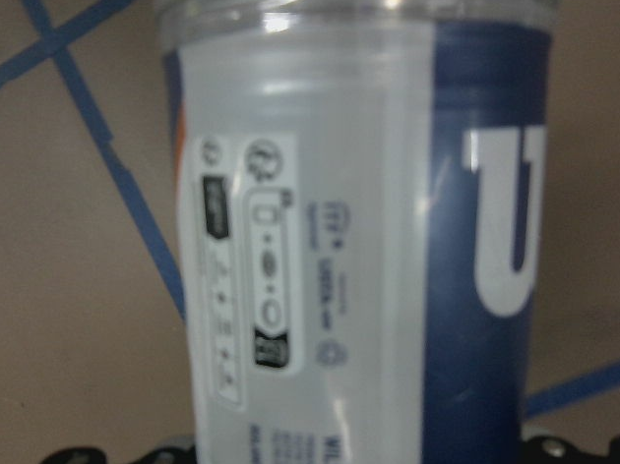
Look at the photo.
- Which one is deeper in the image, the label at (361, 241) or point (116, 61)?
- Point (116, 61).
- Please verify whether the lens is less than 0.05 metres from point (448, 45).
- No.
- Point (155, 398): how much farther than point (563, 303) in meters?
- 0.031 metres.
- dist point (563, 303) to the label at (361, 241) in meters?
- 0.148 metres.
